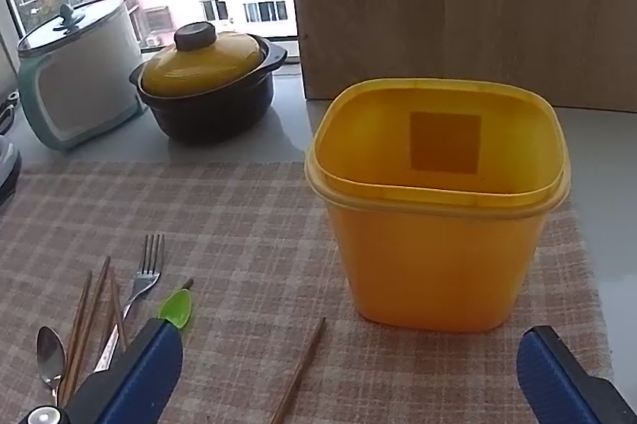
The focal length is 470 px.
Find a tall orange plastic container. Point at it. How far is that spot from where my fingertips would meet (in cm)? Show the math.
Where the fingertips would meet: at (349, 322), depth ≈ 12.9 cm
Tall orange plastic container: at (419, 209), depth ≈ 22.5 cm
Ahead = object depth - fingertip depth = 22.5 - 12.9 = 9.6 cm
Right of the fingertips ≈ 3.4 cm
Down from the fingertips ≈ -2.9 cm
Straight-line distance = sqrt(ahead^2 + right^2 + down^2) = sqrt(9.6^2 + 3.4^2 + (-2.9)^2) = 10.6 cm
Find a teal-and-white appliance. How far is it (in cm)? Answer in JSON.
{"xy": [77, 61], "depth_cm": 50.4}
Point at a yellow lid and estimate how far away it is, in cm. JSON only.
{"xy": [204, 58], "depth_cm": 48.9}
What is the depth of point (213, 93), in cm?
47.2
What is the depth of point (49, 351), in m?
0.313
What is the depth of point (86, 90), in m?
0.531
